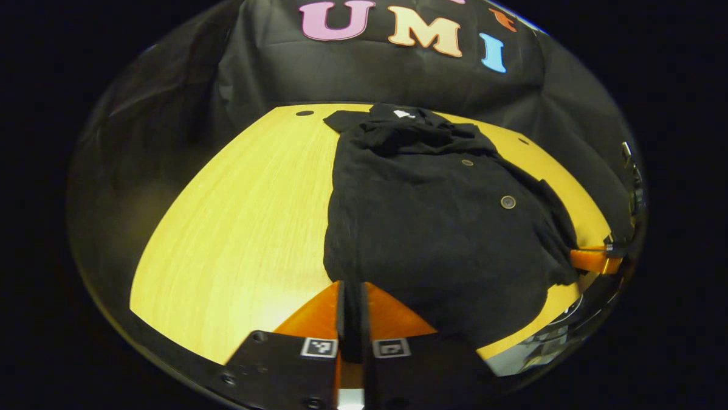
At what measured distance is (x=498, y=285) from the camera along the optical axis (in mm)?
128

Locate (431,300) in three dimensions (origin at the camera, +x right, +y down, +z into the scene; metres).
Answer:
(0.053, 0.082, 0.125)

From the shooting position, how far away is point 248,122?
27.04 inches

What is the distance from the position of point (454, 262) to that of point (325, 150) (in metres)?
0.254

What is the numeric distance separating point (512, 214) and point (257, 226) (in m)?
0.301

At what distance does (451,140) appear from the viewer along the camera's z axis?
0.299 m

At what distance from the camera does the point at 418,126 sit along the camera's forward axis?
0.285 m

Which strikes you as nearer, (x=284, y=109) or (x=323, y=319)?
(x=323, y=319)

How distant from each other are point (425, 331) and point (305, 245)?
12.3 centimetres

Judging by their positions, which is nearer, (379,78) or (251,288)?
(251,288)

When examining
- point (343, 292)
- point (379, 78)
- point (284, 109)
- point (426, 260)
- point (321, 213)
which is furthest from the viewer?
point (379, 78)

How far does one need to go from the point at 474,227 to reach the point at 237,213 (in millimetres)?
258

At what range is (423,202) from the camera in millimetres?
206

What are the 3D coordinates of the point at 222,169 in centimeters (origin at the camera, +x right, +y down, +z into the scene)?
(-22.2, -6.5, 24.0)

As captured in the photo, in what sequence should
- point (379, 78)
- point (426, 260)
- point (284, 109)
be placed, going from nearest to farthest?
1. point (426, 260)
2. point (284, 109)
3. point (379, 78)

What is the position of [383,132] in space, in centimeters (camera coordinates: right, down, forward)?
(3.0, -12.3, 27.2)

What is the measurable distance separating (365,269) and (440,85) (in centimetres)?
89.6

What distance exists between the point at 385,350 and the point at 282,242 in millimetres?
134

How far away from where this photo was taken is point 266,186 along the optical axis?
0.704ft

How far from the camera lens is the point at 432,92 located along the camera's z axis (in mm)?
682

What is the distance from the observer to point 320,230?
17.3 cm

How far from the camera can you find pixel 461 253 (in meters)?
0.155

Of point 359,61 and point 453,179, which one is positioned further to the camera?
point 359,61
